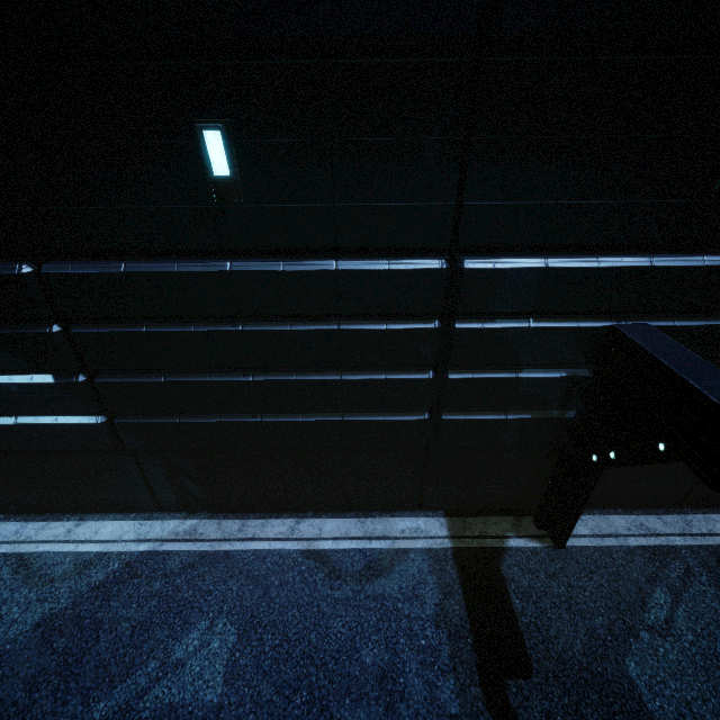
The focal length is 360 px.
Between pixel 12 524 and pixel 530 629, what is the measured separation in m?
11.1

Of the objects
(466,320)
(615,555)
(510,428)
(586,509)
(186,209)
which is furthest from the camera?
(586,509)

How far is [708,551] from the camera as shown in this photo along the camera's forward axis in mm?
7527

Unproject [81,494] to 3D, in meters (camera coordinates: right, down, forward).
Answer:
(-6.19, 2.99, 8.00)

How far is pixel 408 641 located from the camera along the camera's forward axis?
6.25m

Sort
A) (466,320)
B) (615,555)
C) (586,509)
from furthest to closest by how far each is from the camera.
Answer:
(586,509) → (615,555) → (466,320)

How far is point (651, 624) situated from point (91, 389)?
35.3 ft

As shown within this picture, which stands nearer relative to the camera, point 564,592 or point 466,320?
point 466,320

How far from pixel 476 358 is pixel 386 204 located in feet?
9.18

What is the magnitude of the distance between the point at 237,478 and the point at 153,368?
3076mm

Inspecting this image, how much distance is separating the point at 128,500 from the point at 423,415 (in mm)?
6894

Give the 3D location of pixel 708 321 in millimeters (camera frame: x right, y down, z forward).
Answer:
(5429, -605, 5613)

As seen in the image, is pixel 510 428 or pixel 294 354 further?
pixel 510 428

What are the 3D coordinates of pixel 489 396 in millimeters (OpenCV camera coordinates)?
(2285, 643, 6332)

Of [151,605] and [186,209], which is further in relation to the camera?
[151,605]

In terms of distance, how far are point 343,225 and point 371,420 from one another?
341 cm

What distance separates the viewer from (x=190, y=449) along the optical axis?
7.28 metres

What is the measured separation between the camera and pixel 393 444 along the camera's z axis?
695 centimetres

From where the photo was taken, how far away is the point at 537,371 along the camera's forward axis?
613 centimetres

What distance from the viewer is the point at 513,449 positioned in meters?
7.33

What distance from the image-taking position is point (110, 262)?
5.18 meters

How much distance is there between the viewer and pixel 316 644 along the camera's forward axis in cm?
623

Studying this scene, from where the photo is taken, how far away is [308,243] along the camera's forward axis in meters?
5.12
